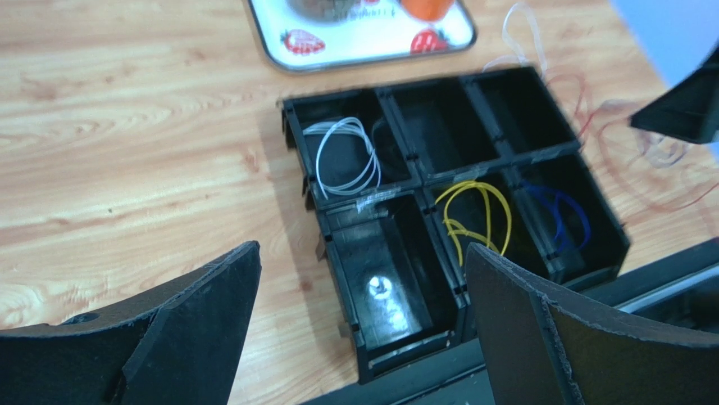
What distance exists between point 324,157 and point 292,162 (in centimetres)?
4.2

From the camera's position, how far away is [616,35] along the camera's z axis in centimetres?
71.1

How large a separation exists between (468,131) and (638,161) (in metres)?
0.34

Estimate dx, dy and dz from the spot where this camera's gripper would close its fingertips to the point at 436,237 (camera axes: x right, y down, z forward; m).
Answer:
(0.078, 0.014, 0.240)

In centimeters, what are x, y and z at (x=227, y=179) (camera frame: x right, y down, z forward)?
(-16.8, -3.3, 44.6)

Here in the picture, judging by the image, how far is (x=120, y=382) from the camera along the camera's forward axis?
6.3 centimetres

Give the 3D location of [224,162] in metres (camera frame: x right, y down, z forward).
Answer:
(-0.174, -0.053, 0.452)

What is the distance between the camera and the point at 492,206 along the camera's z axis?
465mm

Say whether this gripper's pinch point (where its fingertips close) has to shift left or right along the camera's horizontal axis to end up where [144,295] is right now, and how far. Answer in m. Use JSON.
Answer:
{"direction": "left", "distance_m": 0.054}

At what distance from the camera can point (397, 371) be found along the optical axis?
41.7 centimetres

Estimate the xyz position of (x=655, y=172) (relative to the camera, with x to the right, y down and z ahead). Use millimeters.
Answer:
(483, -55, 599)

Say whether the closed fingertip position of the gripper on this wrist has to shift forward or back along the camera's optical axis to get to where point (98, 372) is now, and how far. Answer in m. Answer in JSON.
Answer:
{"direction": "back", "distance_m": 0.091}

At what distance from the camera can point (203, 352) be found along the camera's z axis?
9.6cm

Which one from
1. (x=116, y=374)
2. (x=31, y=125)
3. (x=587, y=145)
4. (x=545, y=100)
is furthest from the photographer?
(x=587, y=145)

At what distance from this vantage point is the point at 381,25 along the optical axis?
0.58m

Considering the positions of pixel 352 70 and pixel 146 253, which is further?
pixel 352 70

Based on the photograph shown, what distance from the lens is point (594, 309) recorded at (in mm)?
81

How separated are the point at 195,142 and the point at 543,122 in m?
0.47

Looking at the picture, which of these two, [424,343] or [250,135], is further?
[250,135]

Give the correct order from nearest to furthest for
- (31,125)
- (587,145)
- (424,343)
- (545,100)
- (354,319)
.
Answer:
1. (354,319)
2. (424,343)
3. (31,125)
4. (545,100)
5. (587,145)

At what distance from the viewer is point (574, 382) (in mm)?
72

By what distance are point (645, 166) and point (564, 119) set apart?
234 mm

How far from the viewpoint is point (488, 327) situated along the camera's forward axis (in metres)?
0.12

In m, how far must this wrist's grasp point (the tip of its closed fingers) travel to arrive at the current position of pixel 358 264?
0.29

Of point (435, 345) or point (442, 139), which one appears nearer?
point (435, 345)

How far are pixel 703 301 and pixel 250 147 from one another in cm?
63.8

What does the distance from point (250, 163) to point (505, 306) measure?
1.332ft
